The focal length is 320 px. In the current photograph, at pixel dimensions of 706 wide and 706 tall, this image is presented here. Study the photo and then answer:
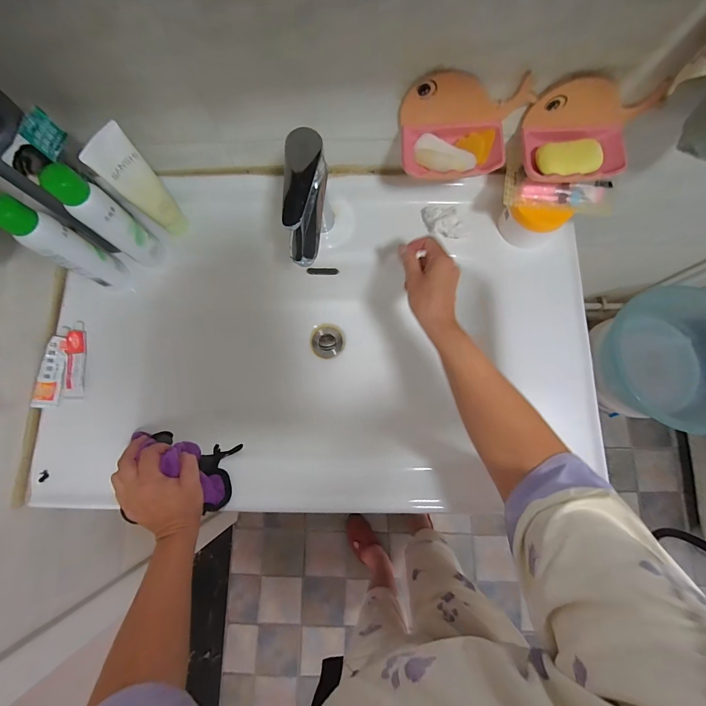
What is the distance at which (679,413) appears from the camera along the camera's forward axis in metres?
0.965

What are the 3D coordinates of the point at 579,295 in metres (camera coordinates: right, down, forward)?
(0.332, -0.084, 0.472)

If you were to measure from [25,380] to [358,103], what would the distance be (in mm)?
581

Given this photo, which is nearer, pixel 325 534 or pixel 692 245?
pixel 692 245

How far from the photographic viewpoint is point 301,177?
35.1 cm

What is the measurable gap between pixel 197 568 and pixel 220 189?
1153 millimetres

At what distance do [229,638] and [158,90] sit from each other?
1.401 meters

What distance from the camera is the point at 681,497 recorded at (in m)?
1.071

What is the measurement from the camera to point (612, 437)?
1.167 metres

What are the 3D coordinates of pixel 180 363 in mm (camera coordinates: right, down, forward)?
(-280, 16, 522)

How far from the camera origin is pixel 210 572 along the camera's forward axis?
1.070m

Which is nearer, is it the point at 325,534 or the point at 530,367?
the point at 530,367

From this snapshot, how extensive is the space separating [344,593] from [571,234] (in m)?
1.206

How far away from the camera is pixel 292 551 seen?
110.7 cm

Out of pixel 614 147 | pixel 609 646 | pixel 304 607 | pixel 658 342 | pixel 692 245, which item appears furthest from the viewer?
pixel 304 607

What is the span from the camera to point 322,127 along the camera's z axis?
1.479 feet

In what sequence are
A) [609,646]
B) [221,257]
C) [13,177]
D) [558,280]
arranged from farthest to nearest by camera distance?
1. [221,257]
2. [558,280]
3. [13,177]
4. [609,646]

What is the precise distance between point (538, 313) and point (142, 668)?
1.996 feet

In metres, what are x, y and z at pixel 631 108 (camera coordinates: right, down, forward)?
(0.336, -0.294, 0.388)

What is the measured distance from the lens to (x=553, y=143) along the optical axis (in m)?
0.405

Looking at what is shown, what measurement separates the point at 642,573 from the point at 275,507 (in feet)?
1.251

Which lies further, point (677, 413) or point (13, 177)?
point (677, 413)

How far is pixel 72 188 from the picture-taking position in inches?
14.01
